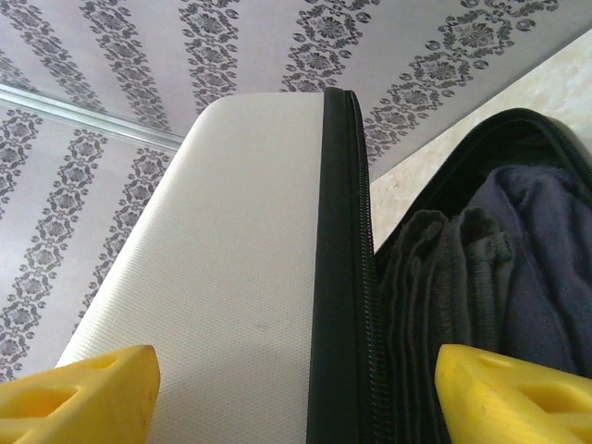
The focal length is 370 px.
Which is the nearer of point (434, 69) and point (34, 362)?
point (434, 69)

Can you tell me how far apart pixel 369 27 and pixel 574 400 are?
38.2 centimetres

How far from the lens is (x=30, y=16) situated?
0.50 metres

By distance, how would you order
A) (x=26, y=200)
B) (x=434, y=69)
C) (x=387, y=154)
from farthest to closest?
(x=26, y=200)
(x=387, y=154)
(x=434, y=69)

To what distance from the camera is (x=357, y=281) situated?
112mm

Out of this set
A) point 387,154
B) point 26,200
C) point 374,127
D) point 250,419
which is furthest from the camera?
point 26,200

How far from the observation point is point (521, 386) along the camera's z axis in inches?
2.74

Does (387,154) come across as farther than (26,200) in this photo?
No

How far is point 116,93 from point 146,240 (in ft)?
2.13

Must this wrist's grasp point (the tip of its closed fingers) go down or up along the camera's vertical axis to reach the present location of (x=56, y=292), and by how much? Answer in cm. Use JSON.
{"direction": "down", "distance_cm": 9.8}

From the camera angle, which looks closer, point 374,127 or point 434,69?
point 434,69

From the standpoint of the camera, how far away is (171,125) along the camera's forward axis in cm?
74.1

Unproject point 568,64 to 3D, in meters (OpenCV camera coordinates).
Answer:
(0.236, -0.140, 0.312)

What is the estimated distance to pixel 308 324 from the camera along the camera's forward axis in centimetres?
11.1

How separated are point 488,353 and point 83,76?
0.75 metres

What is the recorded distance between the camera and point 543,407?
72 mm

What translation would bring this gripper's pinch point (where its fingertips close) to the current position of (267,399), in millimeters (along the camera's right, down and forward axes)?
(-8, 11, 5)

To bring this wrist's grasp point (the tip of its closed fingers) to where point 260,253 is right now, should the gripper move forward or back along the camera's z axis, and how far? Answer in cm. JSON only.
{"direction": "forward", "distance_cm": 3.6}

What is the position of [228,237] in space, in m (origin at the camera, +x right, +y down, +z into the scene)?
(-0.025, 0.004, 0.135)

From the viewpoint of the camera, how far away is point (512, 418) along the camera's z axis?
6.3 cm

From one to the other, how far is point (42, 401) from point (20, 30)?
0.68 meters

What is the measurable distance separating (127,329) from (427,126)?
1.630 ft

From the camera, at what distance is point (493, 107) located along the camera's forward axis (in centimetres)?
40.4

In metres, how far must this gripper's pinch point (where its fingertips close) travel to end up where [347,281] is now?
0.03

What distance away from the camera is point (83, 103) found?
74.1 cm

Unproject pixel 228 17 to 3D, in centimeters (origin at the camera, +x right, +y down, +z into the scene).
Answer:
(-7.5, -23.4, 40.5)

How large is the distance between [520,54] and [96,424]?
43.0 centimetres
